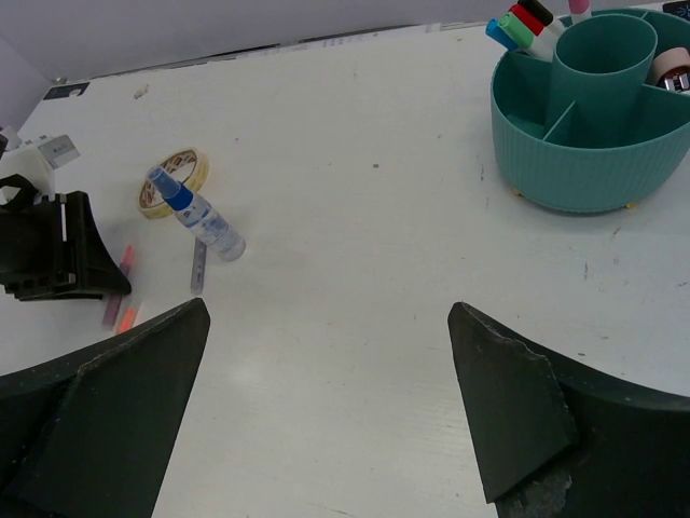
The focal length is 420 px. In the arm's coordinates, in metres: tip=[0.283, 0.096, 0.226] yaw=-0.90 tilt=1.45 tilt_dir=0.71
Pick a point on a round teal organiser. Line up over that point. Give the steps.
Round teal organiser: pixel (588, 137)
Where the gripper would land: (423, 427)
Offset right in the image ≈ 0.156 m
Offset up in the image ≈ 0.192 m
Image right, in the arm's axes = (cos(yaw), sin(yaw)) = (cos(-0.90), sin(-0.90)) = (0.622, -0.783)
Image up, in the arm's axes = (-sin(yaw), cos(yaw)) = (0.783, 0.622)
Move = offset right · image right + offset up · image up = 0.156 · (0.622, -0.783) + 0.192 · (0.783, 0.622) = (0.247, -0.003) m
Target = tip + move = (0.283, 0.096) + (0.247, -0.003) = (0.530, 0.093) m
Distance to move = √(0.247² + (-0.003)²) = 0.247 m
Already lined up (within 0.02 m)? 0.247 ≥ 0.02, so no
